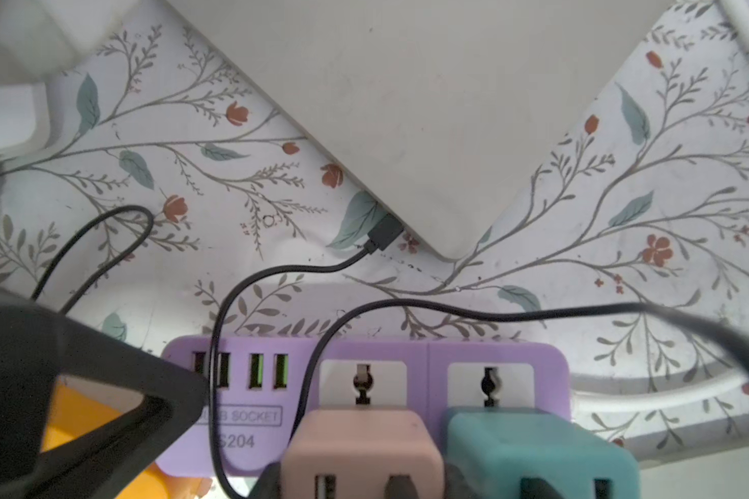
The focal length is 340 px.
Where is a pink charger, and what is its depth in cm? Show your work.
Location: (354, 446)
Opposite edges: (280, 484), (443, 484)
Size in pixels = 443 - 280 = 163 px
Actual size ≈ 4.0 cm
Depth = focal length × actual size / size in pixels = 340 × 4.0 / 163 = 8.3 cm
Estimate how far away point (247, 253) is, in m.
0.17
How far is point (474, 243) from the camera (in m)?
0.15
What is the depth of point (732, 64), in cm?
18.3
